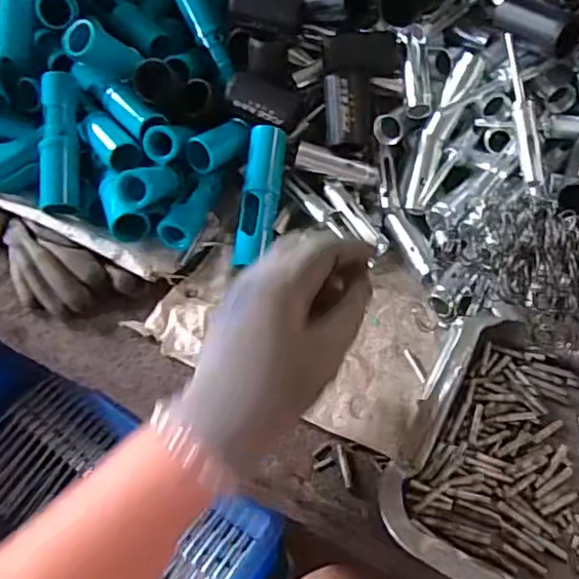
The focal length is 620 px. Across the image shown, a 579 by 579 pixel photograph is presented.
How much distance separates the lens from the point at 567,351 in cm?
39.7

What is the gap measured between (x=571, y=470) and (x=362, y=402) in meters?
0.138

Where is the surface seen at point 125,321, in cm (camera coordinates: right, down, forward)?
(-12.4, 2.4, 48.1)

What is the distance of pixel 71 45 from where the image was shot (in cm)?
52.1

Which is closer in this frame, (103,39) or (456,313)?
(456,313)

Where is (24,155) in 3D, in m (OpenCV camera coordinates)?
(-0.227, -0.115, 0.541)

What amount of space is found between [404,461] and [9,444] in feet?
1.802

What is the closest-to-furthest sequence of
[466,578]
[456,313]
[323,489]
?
1. [466,578]
2. [323,489]
3. [456,313]

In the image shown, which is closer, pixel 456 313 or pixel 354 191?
pixel 456 313

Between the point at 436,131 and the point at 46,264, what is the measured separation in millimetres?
333

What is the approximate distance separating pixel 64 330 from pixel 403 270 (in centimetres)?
27.0

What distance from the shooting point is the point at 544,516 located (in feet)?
1.202

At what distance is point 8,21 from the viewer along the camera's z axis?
1.792 feet

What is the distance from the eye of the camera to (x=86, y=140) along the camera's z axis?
1.759 feet

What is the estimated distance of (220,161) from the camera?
50.6cm

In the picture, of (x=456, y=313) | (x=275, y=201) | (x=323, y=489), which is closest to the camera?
(x=323, y=489)

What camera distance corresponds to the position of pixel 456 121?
1.665ft

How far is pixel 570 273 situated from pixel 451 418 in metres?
0.136

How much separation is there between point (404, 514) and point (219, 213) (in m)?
0.303

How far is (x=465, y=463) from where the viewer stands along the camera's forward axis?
37.9 cm

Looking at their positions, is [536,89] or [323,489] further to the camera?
[536,89]

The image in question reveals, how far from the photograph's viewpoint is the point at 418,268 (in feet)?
1.579

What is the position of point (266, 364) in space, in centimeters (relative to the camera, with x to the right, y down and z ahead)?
(-1.2, 3.9, 32.6)
